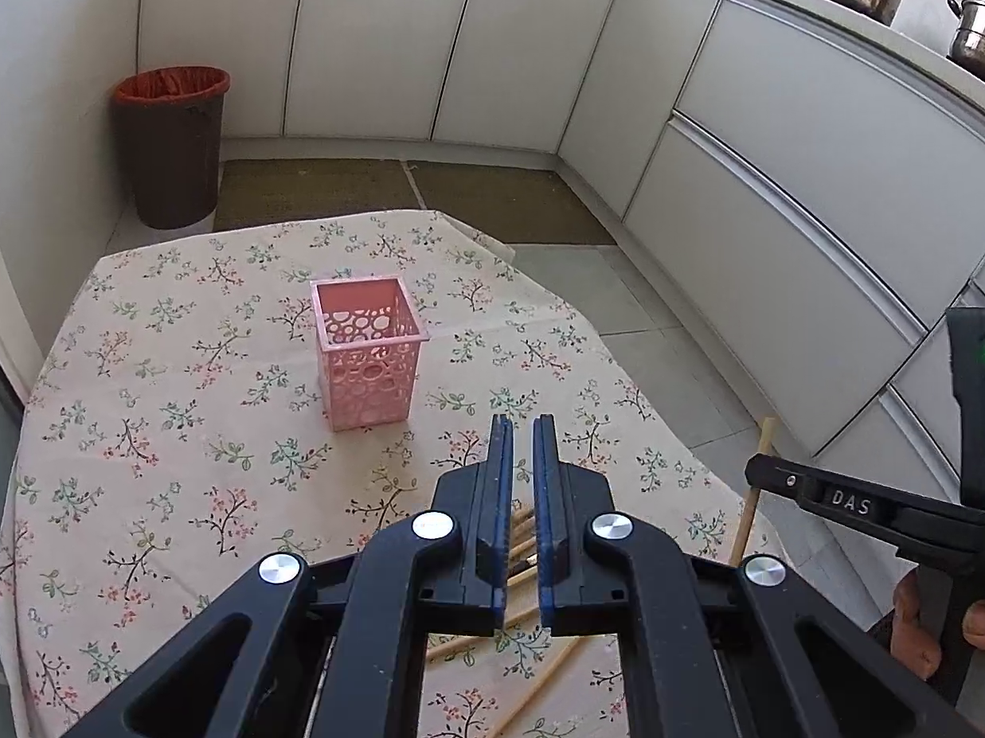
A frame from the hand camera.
Give the depth of the wooden chopstick at (568, 650) relative to the camera. [cm] Round it.

29

In the real world, how long is the pink perforated plastic holder at (356, 395)? [cm] Round it.

12

Looking at this photo, what's the depth of the pink perforated plastic holder at (356, 395)? [cm] Round it.

35

